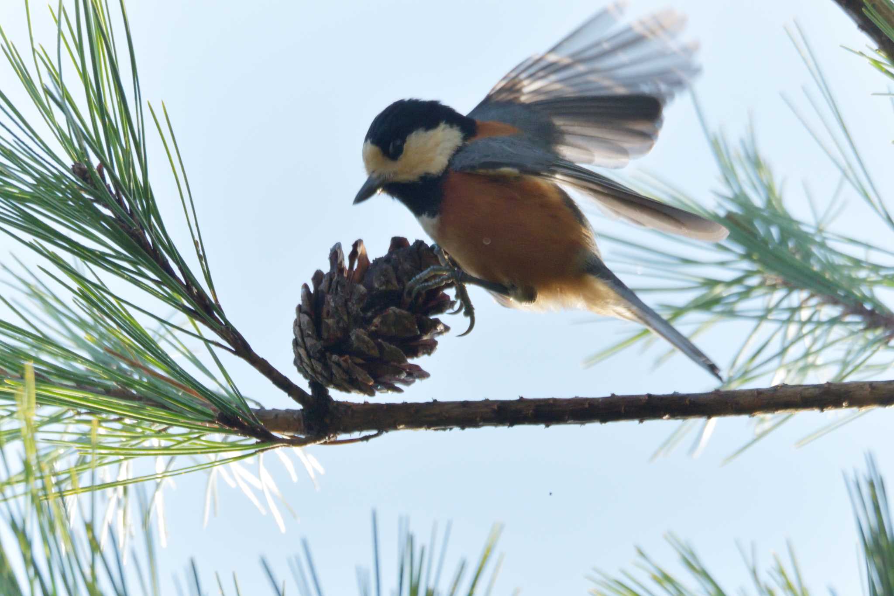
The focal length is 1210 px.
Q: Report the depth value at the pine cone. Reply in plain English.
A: The distance between the camera and the pine cone comes out to 32.9 cm.
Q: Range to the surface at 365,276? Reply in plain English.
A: In this image, the depth of the surface at 365,276 is roughly 33.9 cm.
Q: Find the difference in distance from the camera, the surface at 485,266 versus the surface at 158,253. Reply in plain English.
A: Subtracting the depth of the surface at 158,253 from that of the surface at 485,266 gives 13.4 cm.
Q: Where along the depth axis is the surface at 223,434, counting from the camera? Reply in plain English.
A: Looking through the camera, the surface at 223,434 is about 30.0 cm away.
